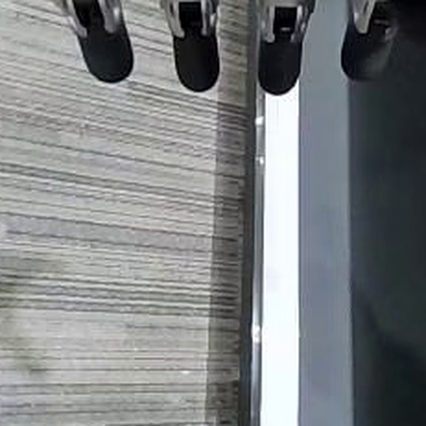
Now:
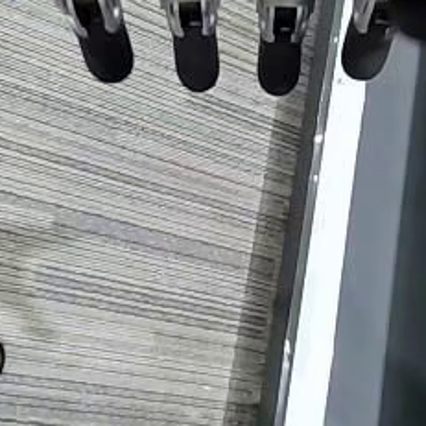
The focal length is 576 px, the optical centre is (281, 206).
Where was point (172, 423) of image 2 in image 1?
[155, 411]
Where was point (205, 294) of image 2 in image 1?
[172, 281]
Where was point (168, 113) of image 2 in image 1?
[110, 108]
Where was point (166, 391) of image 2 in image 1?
[145, 382]
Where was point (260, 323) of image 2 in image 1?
[230, 303]
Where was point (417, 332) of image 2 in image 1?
[380, 290]
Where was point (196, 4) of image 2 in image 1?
on the gripper
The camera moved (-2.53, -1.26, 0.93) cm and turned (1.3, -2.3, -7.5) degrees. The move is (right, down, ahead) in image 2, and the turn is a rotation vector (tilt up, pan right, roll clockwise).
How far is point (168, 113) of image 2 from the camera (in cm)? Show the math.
Same point in image 1: (110, 108)
Lens distortion: small
Corrected for the turn = (110, 108) rotated by (-1.3, 2.3, 7.5) degrees = (149, 103)
Parallax in x = 149 - 168 = -19 px
Pixels from centre = 149 - 281 = -132 px
Depth = (focal length · move right - pixels from centre · move ahead) / parallax = (576 · (-2.53) - (-132) · 0.93) / (-19) = (-1457.28 - (-122.76)) / (-19) = -1334.52 / (-19) = 70.2 cm
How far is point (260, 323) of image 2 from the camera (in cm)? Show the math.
Same point in image 1: (230, 303)
Lens distortion: small
Corrected for the turn = (230, 303) rotated by (-1.3, 2.3, 7.5) degrees = (240, 310)
Parallax in x = 240 - 260 = -20 px
Pixels from centre = 240 - 281 = -41 px
Depth = (focal length · move right - pixels from centre · move ahead) / parallax = (576 · (-2.53) - (-41) · 0.93) / (-20) = (-1457.28 - (-38.13)) / (-20) = -1419.15 / (-20) = 71.0 cm
